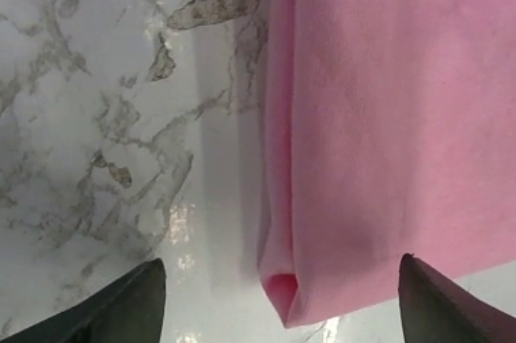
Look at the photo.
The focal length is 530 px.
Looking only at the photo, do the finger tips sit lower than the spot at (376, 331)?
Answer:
Nope.
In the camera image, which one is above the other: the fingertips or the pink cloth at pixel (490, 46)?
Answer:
The pink cloth at pixel (490, 46).
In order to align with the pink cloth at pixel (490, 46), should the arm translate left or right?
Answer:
Right.
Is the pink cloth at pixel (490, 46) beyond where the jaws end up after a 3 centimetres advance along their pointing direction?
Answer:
Yep.
